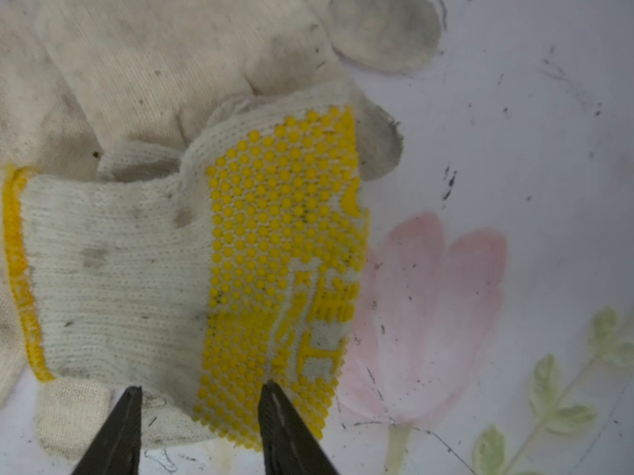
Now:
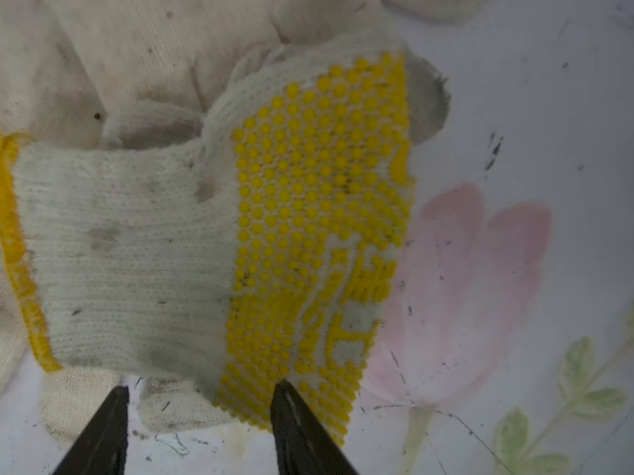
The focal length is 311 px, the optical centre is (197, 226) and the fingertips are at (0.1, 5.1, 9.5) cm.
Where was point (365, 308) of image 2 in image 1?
[330, 326]
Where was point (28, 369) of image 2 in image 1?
[25, 385]
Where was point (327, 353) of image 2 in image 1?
[298, 369]
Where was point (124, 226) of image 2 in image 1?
[112, 247]
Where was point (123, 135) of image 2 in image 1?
[114, 171]
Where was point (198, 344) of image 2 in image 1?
[177, 358]
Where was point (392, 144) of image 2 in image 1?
[341, 181]
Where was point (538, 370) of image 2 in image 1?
[509, 387]
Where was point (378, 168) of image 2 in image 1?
[330, 201]
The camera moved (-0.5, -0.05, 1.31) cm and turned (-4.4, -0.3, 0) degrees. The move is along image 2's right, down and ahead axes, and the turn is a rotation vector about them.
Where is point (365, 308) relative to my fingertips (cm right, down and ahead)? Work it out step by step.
Same point in image 1: (330, 326)
Lens distortion: small
Without the rotation = (330, 326) rotated by (4.4, 0.3, 0) degrees = (329, 300)
Shift in x = 329 - 365 = -36 px
Pixels from centre = 329 - 197 = 132 px
Depth = (focal length * move right - pixels from centre * move ahead) / shift = (311 * (-0.5) - 132 * 1.31) / (-36) = (-155.5 - 172.92) / (-36) = -328.42 / (-36) = 9.1 cm
Right of the camera ≈ 4.9 cm
Down from the camera ≈ 2.2 cm
Offset = (right, down, depth) - fingertips = (4.9, 2.2, 9.1) - (0.1, 5.1, 9.5) = (4.8, -2.9, -0.4) cm
Would closing now pinch that exact spot? no
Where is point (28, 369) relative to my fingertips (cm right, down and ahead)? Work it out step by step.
Same point in image 1: (25, 385)
Lens distortion: small, but non-square pixels can throw off triangulation
Depth by eye ≈ 12.6 cm
Right of the camera ≈ -6.9 cm
Down from the camera ≈ 5.4 cm
Offset = (right, down, depth) - fingertips = (-6.9, 5.4, 12.6) - (0.1, 5.1, 9.5) = (-7.0, 0.3, 3.1) cm
Would closing now pinch that exact spot? no
